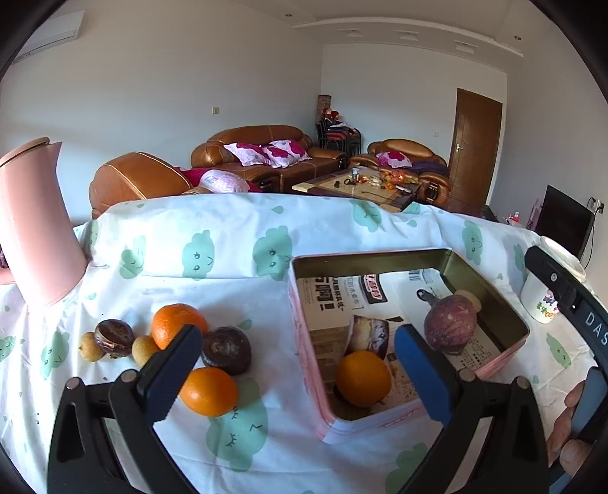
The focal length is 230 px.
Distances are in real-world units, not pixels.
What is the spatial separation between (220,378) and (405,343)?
0.358 ft

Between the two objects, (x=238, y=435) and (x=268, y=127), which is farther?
(x=268, y=127)

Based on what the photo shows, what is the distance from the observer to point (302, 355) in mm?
156

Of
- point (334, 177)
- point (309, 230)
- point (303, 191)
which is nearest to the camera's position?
point (309, 230)

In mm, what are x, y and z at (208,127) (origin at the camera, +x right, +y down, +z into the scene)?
(-1039, -1550, 2270)

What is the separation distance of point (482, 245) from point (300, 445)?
344mm

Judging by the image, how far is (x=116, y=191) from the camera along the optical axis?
0.949 metres

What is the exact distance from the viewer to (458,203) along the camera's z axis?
10.703ft

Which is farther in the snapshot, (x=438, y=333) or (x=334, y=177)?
(x=334, y=177)

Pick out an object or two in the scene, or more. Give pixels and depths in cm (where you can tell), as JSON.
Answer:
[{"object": "orange", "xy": [363, 378], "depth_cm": 12.6}, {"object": "pink kettle", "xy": [32, 228]}, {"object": "pink tin", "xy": [304, 357]}, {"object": "purple fruit", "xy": [450, 327], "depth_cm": 14.5}]

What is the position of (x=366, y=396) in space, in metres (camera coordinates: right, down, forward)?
(0.043, 0.085, 0.122)

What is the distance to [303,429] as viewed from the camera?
0.122 m

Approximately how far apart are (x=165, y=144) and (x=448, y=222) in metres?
2.553

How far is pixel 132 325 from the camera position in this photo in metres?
0.179

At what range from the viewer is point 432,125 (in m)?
3.053

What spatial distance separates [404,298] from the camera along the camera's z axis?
0.229 metres

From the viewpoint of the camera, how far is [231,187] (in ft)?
3.989

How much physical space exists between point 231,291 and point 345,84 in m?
4.767
